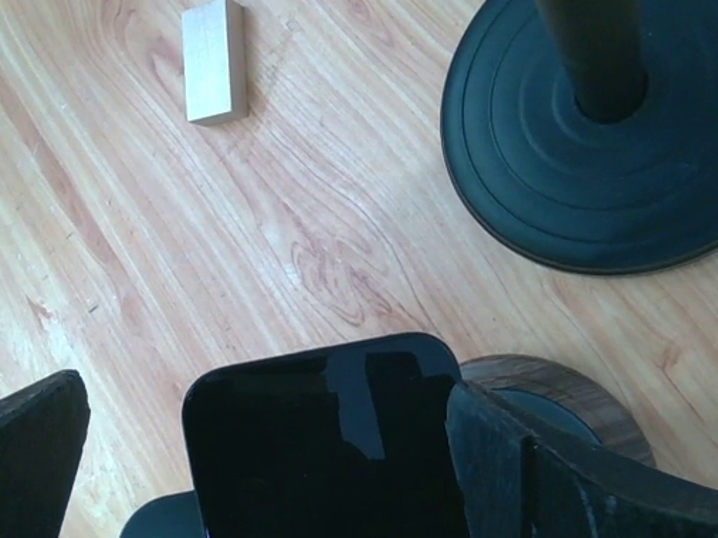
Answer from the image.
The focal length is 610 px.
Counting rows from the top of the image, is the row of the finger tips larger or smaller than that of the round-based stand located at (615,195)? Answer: larger
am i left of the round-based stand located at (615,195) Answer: yes
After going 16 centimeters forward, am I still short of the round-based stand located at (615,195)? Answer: no
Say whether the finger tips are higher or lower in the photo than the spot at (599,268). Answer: lower
